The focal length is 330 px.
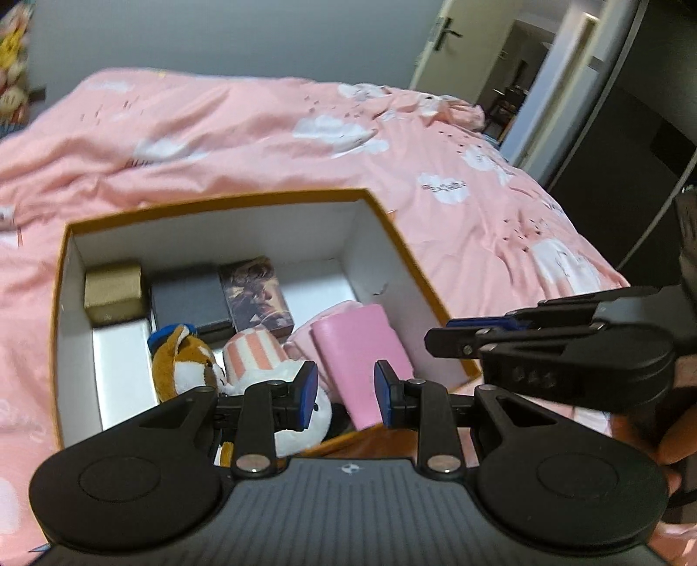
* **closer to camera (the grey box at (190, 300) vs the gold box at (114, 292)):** gold box
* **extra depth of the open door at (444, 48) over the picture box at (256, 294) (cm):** 122.4
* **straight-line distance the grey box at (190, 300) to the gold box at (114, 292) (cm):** 7.4
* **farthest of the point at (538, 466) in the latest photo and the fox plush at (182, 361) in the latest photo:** fox plush at (182, 361) in the latest photo
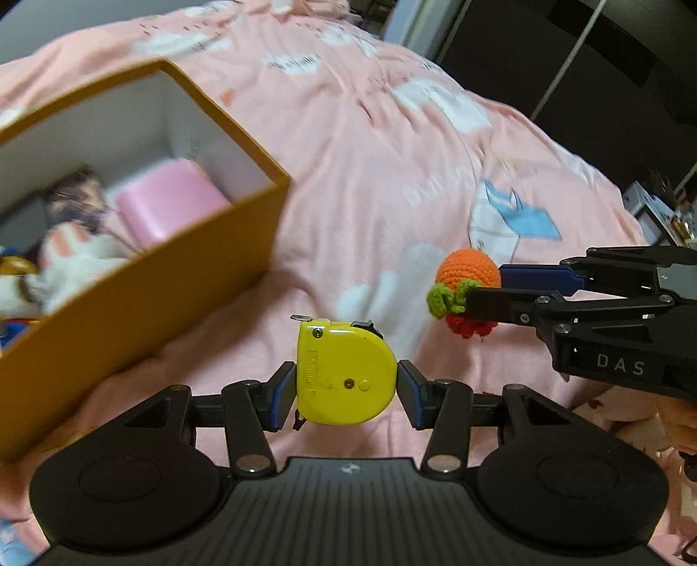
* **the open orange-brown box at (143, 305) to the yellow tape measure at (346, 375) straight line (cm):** 12.8
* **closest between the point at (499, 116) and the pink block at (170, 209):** pink block at (170, 209)
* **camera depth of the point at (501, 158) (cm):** 30.3
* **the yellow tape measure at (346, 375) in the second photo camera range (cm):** 13.6
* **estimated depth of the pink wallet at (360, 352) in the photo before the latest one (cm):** 27.0
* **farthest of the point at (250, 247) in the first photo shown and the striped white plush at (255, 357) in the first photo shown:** point at (250, 247) in the first photo shown
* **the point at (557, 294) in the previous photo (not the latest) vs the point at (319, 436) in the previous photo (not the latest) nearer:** point at (319, 436) in the previous photo (not the latest)
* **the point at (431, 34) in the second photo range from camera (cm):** 151.9
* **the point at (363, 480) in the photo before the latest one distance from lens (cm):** 5.5
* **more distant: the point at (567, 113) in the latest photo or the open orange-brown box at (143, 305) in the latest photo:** point at (567, 113) in the latest photo
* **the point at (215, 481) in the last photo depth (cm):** 5.1
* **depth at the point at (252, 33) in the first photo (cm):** 131.2
